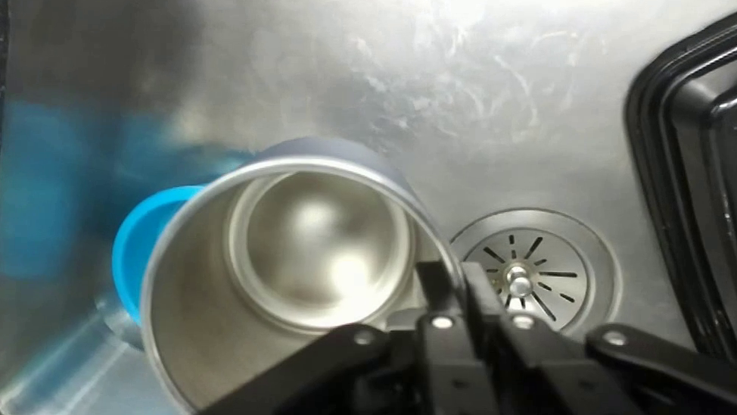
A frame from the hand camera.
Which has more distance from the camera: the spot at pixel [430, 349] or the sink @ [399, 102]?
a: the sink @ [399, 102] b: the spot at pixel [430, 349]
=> a
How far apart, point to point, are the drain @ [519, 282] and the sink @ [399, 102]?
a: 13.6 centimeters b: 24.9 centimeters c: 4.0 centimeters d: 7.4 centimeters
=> a
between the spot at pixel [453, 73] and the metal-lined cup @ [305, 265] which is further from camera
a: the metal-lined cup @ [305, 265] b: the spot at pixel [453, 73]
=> b
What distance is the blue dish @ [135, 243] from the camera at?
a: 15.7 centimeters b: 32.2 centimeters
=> b
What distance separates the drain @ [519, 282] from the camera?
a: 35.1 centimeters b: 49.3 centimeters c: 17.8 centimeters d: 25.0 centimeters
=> a
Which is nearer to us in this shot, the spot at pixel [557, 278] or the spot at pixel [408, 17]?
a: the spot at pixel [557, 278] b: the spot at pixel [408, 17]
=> b
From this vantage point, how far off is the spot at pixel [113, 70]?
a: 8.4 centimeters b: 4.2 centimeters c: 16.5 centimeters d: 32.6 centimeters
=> d
